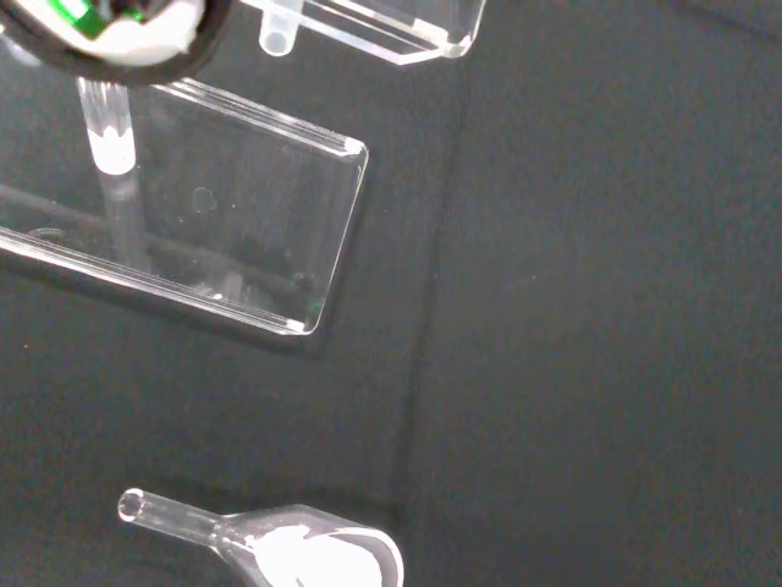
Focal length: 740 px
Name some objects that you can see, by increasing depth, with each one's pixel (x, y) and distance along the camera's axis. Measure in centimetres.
1. clear glass funnel: [293, 546]; 27.4 cm
2. clear plastic tray: [233, 207]; 32.2 cm

